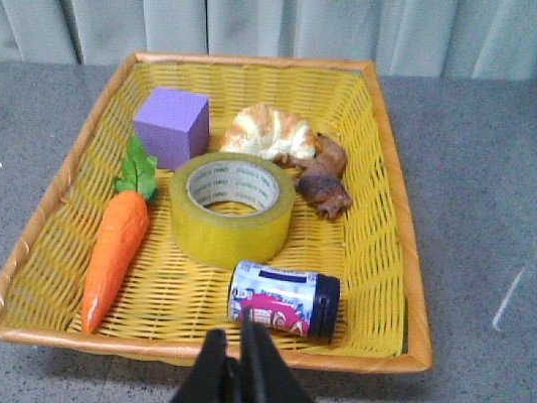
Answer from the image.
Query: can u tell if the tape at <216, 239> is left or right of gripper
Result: left
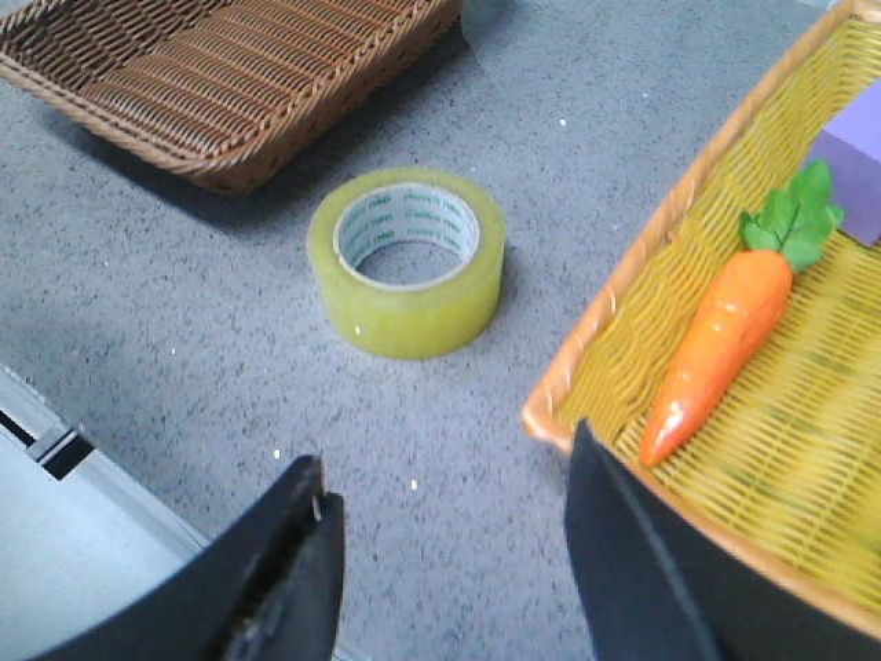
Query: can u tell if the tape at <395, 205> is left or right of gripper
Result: left
